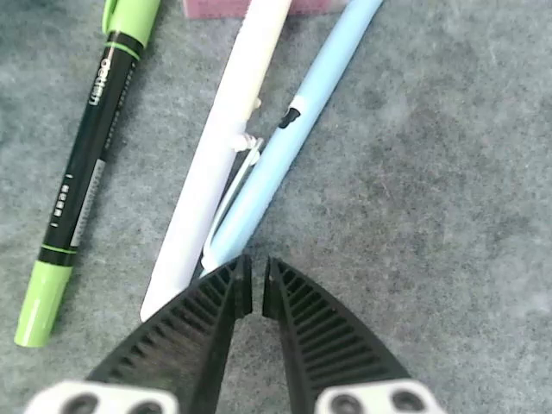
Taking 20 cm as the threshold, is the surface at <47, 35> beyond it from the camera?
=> Nope.
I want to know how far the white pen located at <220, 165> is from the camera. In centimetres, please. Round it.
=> That's 12 cm.
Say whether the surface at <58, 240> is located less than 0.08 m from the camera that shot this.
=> Nope.
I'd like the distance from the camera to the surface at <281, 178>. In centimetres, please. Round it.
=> The surface at <281, 178> sits about 13 cm away.
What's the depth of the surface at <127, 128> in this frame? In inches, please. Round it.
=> The surface at <127, 128> sits about 5 in away.
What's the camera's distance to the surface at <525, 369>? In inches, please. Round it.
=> 6 in or so.
